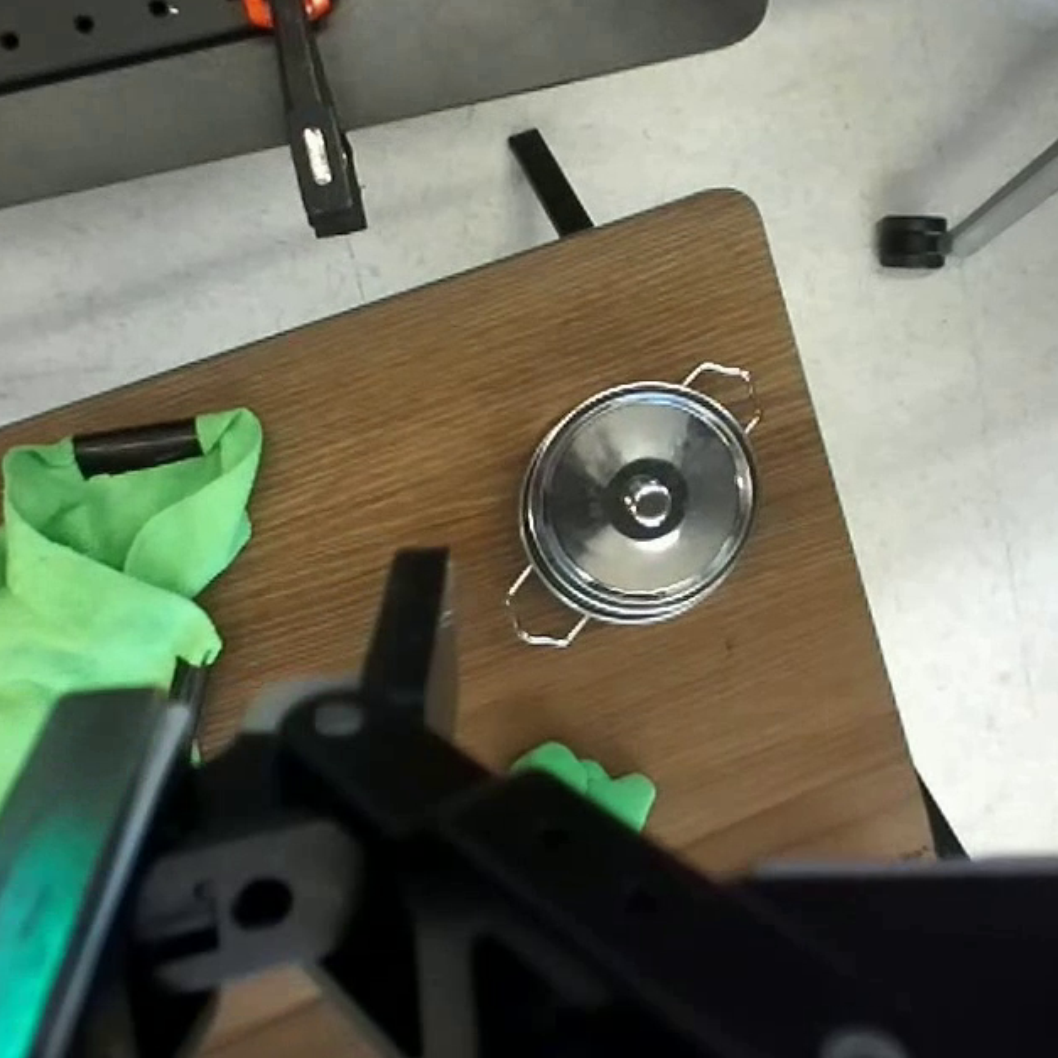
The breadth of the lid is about 10 cm.
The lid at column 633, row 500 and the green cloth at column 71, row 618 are 22 cm apart.
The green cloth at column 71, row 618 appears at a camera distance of 46 cm.
